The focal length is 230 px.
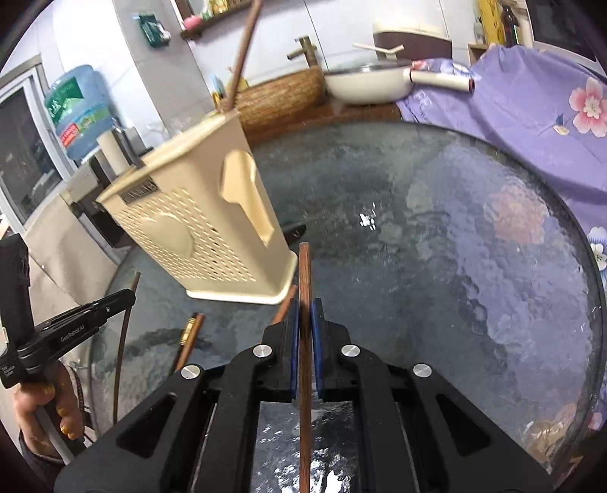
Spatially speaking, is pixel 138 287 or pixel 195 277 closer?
pixel 195 277

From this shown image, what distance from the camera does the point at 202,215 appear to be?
140 millimetres

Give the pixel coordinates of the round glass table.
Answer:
(436,247)

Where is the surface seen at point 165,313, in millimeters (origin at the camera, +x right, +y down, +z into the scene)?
(-175, 88, 249)

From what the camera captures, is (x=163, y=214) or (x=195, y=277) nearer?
(x=163, y=214)

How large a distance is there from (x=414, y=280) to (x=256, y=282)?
0.14 metres

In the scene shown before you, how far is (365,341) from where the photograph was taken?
16.3cm

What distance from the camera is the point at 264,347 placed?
3.03 inches

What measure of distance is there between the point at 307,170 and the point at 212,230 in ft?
0.90

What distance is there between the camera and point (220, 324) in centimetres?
21.5

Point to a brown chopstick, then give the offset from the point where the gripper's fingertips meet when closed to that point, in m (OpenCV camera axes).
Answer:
(243, 49), offset (-0.043, -0.174, -0.012)

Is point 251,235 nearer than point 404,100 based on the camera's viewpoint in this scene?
Yes

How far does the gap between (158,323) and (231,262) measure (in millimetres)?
164

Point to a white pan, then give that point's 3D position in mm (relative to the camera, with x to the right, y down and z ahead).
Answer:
[368, 85], at (176, -429, 507)

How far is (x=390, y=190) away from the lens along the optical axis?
280 mm

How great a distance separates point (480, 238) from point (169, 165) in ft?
0.89

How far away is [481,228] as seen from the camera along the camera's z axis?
195 millimetres

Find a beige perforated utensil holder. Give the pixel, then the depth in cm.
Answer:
(197, 228), 15.0 cm

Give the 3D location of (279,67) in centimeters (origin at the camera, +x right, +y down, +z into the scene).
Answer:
(-11.1, -80.6, 83.6)

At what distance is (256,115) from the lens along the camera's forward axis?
0.64 metres

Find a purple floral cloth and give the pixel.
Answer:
[531, 114]

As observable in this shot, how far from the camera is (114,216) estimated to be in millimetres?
163
